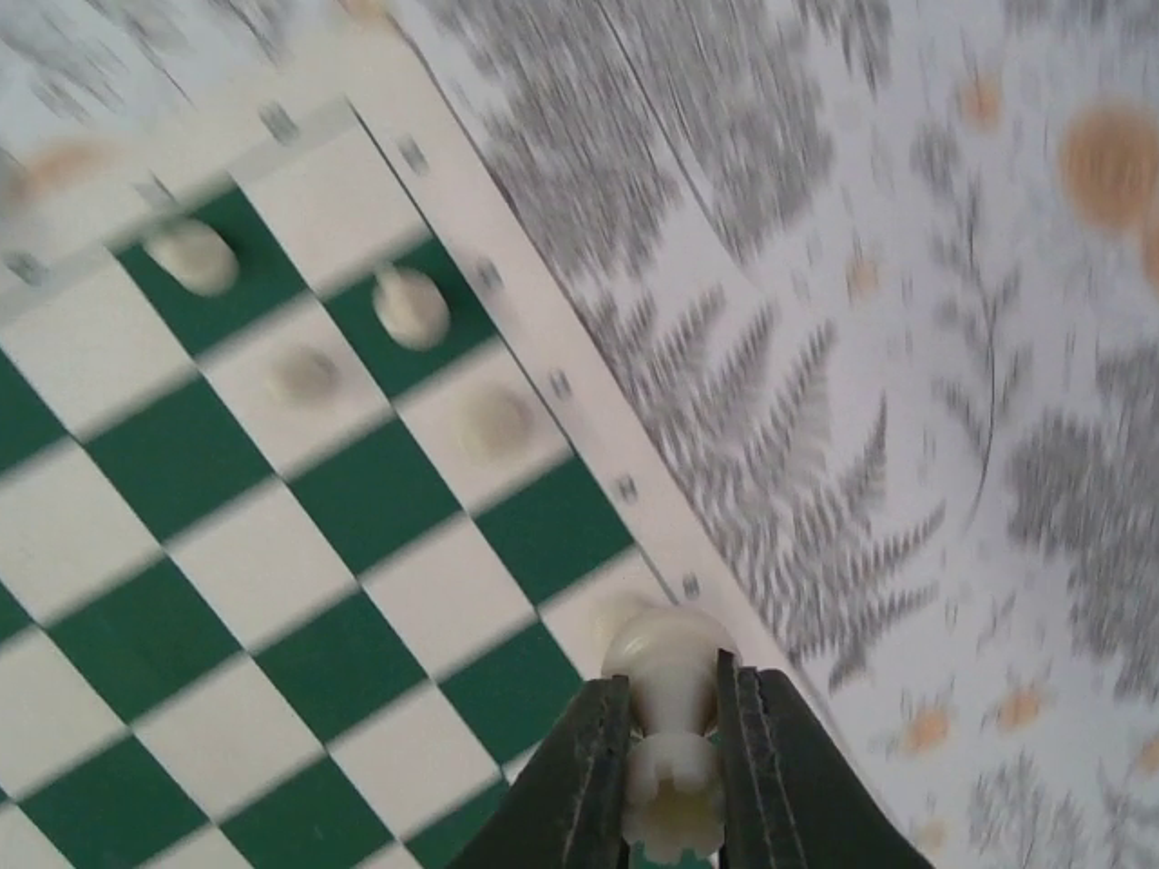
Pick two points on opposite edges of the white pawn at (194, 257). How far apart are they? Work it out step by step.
Physical span ≈ 1.6 cm
Opposite edges: (174, 278), (219, 233)
Span in pixels = sqrt((219 - 174)^2 + (278 - 233)^2) = 64 px
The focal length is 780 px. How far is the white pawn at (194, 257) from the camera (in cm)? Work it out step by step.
Distance = focal length * physical span / span in pixels = 780 * 1.6 / 64 = 19.5 cm
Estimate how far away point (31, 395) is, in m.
0.204
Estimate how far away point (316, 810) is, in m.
0.231
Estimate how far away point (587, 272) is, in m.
0.227
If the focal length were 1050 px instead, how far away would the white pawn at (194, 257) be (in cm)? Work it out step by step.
Distance = focal length * physical span / span in pixels = 1050 * 1.6 / 64 = 26.2 cm
